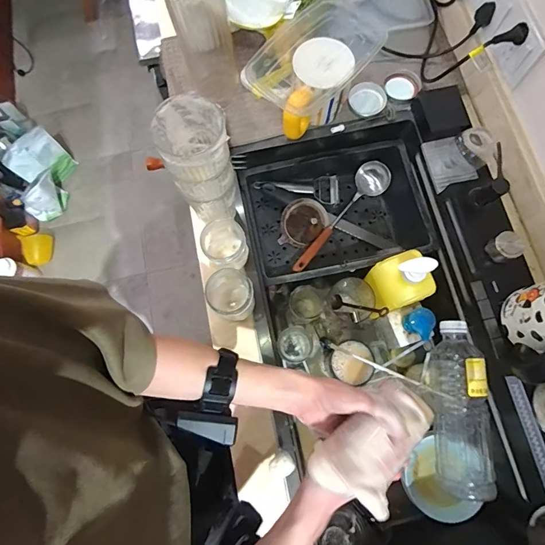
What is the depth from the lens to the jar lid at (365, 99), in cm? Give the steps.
Opposite edges: (347, 99), (387, 99)
Physical span parallel to the image plane ≈ 7.4 cm
Span in pixels = 387 − 347 = 40 px
Focal length ≈ 360 px
Distance = focal length × physical span / span in pixels = 360 × 7.4 / 40 = 66.6 cm
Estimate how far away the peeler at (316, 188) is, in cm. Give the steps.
Opposite edges: (254, 188), (338, 182)
Physical span parallel to the image plane ≈ 17.3 cm
Span in pixels = √((338 − 254)² + (188 − 182)²) = 84 px
Distance = focal length × physical span / span in pixels = 360 × 17.3 / 84 = 74.1 cm
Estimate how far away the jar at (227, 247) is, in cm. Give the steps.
Opposite edges: (224, 219), (224, 268)
Physical span parallel to the image plane ≈ 7.5 cm
Span in pixels = 268 − 219 = 49 px
Distance = focal length × physical span / span in pixels = 360 × 7.5 / 49 = 55.1 cm
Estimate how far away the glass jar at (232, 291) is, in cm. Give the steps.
Opposite edges: (229, 268), (229, 320)
Physical span parallel to the image plane ≈ 8.0 cm
Span in pixels = 320 − 268 = 52 px
Distance = focal length × physical span / span in pixels = 360 × 8.0 / 52 = 55.4 cm
